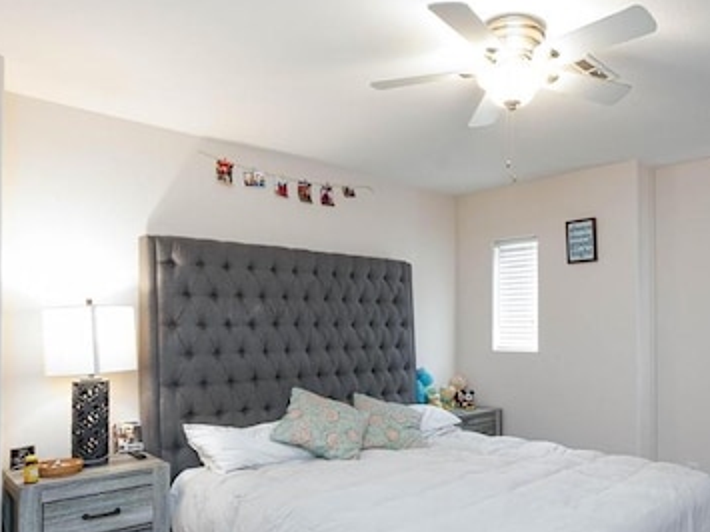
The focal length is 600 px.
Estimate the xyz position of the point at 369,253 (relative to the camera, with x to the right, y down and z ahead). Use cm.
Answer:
(12, -9, 457)

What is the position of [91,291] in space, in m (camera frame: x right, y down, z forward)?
(-1.36, 0.15, 3.38)

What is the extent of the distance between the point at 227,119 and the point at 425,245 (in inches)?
80.0

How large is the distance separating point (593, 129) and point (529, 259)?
150 centimetres

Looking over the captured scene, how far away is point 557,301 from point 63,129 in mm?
3262

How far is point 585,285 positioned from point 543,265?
0.40 m

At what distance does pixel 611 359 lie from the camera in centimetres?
396

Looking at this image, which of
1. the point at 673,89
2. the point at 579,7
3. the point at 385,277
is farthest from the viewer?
the point at 385,277

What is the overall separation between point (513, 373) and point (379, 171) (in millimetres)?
1868

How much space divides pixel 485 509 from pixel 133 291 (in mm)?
2297

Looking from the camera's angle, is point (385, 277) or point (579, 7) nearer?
point (579, 7)

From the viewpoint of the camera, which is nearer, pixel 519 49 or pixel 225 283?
pixel 519 49

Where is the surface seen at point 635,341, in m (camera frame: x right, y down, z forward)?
(1.89, 0.50, 3.83)

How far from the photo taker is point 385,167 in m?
4.32

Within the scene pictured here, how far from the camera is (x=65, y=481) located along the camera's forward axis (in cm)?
273

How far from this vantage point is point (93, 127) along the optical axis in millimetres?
3469

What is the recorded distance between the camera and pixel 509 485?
2.45m

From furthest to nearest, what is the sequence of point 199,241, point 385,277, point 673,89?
1. point 385,277
2. point 199,241
3. point 673,89

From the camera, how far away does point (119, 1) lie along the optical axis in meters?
2.32

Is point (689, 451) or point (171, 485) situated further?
point (689, 451)

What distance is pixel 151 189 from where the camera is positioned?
3643 millimetres

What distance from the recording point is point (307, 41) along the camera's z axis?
2.53 metres

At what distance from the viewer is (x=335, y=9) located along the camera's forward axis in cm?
228
